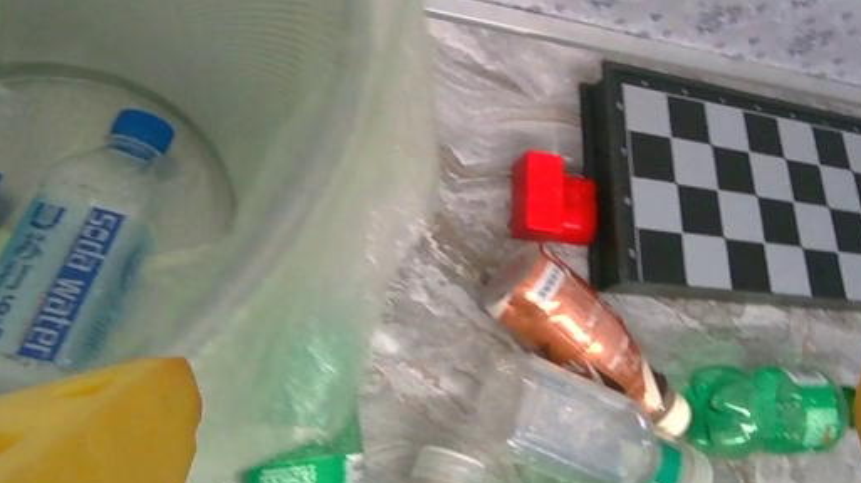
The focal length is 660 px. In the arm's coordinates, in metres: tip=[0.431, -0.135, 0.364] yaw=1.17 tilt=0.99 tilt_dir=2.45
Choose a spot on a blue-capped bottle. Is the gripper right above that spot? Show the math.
Blue-capped bottle: at (46, 304)
Going straight down, the gripper lands at: (294, 459)
Error right in the image ≈ -0.126 m
Error up in the image ≈ 0.063 m
Image right, in the arm's axes = (cos(yaw), sin(yaw)) = (cos(1.17), sin(1.17)) = (0.390, 0.921)
Image up, in the arm's axes = (-sin(yaw), cos(yaw)) = (-0.921, 0.390)
Move = error right × image right + error up × image up = -0.126 × (0.390, 0.921) + 0.063 × (-0.921, 0.390) = (-0.107, -0.091) m
New position = tip + move = (0.431, -0.135) + (-0.107, -0.091) = (0.324, -0.226) m
Length of the move = √((-0.107)² + (-0.091)²) = 0.140 m
Lined up (within 0.02 m)? 0.140 ≥ 0.02, so no
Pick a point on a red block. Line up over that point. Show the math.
Red block: at (553, 210)
Going straight down, the gripper lands at: (294, 459)
Error right in the image ≈ 0.156 m
Error up in the image ≈ 0.167 m
Image right, in the arm's axes = (cos(yaw), sin(yaw)) = (cos(1.17), sin(1.17)) = (0.390, 0.921)
Image up, in the arm's axes = (-sin(yaw), cos(yaw)) = (-0.921, 0.390)
Move = error right × image right + error up × image up = 0.156 × (0.390, 0.921) + 0.167 × (-0.921, 0.390) = (-0.093, 0.209) m
New position = tip + move = (0.431, -0.135) + (-0.093, 0.209) = (0.338, 0.074) m
Length of the move = √((-0.093)² + 0.209²) = 0.229 m
Lined up to begin with (within 0.02 m)? 0.229 ≥ 0.02, so no
